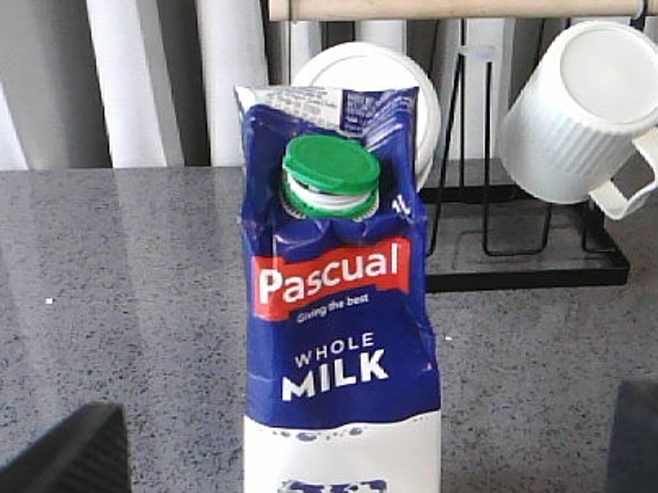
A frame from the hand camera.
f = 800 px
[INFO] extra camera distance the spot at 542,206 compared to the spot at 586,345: 144 mm
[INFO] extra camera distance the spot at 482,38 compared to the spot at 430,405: 323 mm
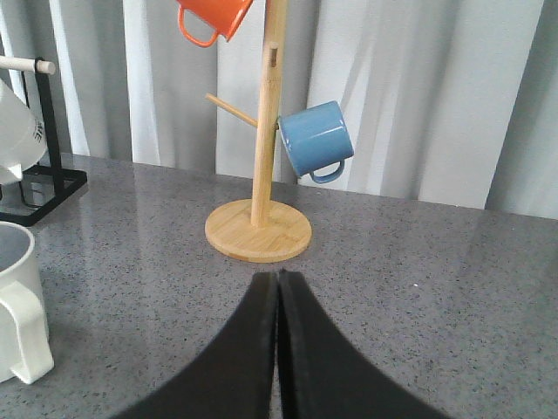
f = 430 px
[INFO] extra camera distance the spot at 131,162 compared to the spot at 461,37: 149 mm
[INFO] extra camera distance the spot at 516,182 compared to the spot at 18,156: 143 mm
